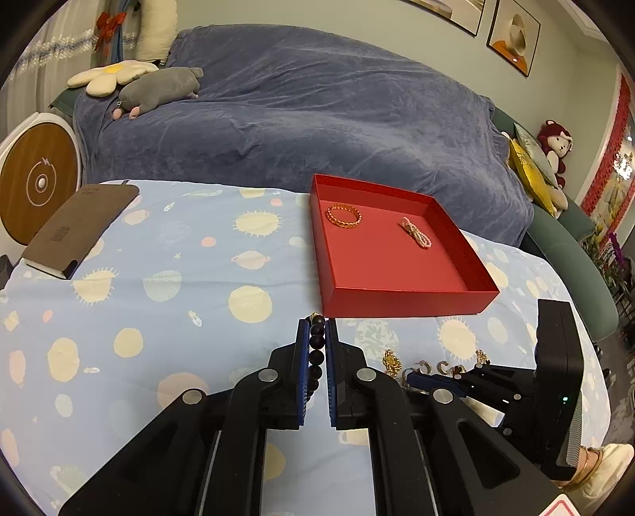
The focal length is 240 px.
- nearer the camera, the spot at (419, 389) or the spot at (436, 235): The spot at (419, 389).
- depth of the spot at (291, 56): 0.873 metres.
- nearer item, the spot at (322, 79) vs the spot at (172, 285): The spot at (172, 285).
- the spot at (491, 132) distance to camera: 1.122 metres.
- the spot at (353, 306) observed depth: 0.241 metres.
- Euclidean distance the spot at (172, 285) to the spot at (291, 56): 1.236 metres.
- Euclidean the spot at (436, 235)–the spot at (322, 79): 0.974 metres.
